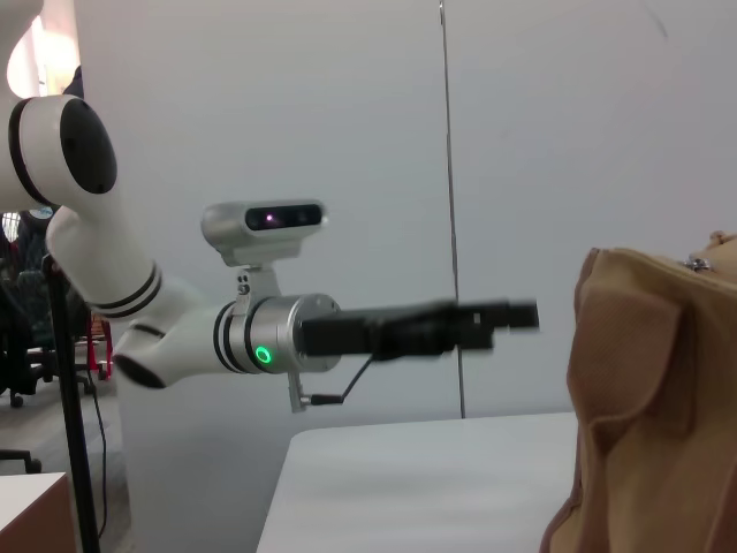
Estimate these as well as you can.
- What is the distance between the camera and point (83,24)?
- approx. 75.6cm
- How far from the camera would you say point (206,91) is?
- approx. 76.6cm
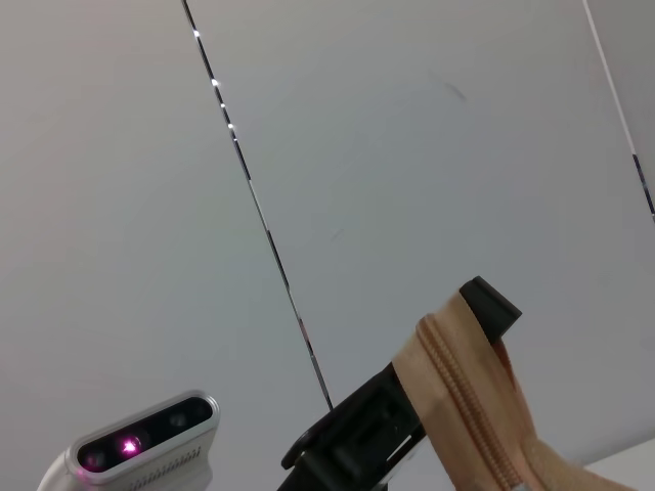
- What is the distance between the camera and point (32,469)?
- approx. 63.8cm
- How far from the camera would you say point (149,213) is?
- approx. 62.7cm
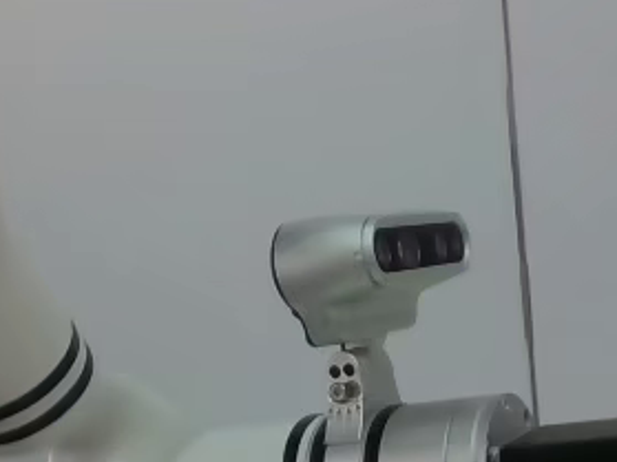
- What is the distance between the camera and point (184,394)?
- approx. 80.0cm
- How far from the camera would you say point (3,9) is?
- approx. 79.4cm
